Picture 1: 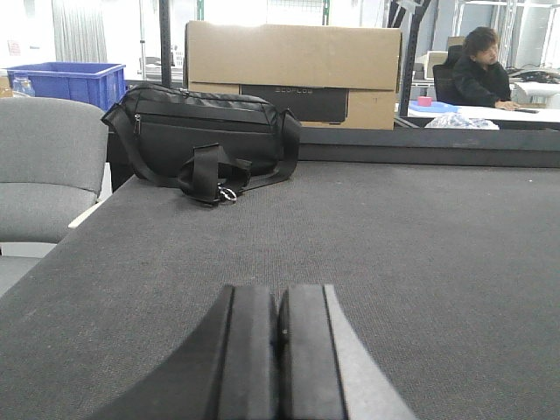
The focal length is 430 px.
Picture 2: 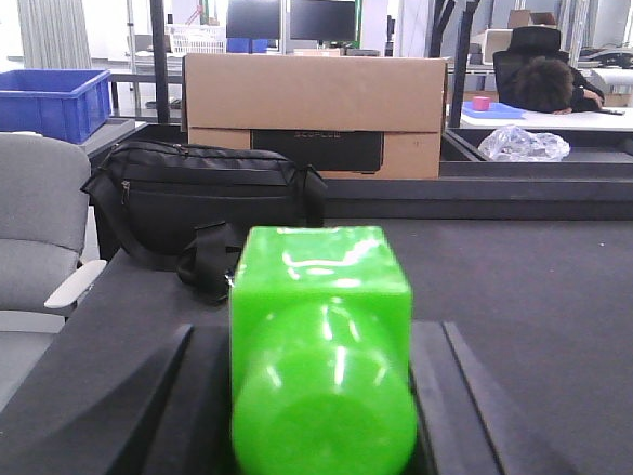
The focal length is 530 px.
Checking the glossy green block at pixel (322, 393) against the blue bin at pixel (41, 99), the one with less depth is the glossy green block.
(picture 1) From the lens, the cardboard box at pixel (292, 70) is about 91 cm away.
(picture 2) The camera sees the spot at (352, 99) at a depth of 92 cm.
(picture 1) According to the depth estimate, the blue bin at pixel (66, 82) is 143 cm from the camera.
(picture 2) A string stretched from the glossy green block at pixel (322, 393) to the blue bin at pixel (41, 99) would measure 155 cm.
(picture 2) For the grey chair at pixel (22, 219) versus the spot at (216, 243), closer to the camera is the spot at (216, 243).
